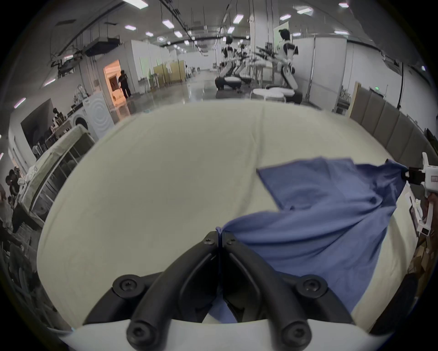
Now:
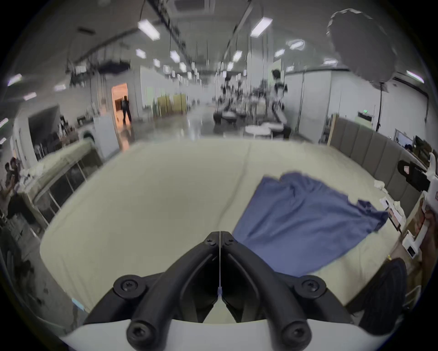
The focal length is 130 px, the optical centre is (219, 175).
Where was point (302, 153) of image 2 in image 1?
[325, 122]
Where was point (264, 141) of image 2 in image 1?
[279, 104]
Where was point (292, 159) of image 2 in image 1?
[316, 129]
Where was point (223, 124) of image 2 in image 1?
[226, 90]
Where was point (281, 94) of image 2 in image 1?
[291, 56]
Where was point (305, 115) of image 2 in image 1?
[317, 82]
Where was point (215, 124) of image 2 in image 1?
[217, 90]
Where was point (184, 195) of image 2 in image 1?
[166, 189]
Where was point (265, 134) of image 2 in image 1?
[277, 97]
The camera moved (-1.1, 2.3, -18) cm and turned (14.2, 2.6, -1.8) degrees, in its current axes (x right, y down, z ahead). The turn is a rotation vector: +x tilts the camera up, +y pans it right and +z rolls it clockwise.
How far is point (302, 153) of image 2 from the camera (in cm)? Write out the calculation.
In image 1: (325, 122)
Lens distortion: too large to triangulate
Estimated depth ≈ 80.7 cm
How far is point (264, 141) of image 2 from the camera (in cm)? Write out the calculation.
In image 1: (279, 104)
Lens distortion: too large to triangulate
Estimated depth ≈ 97.6 cm
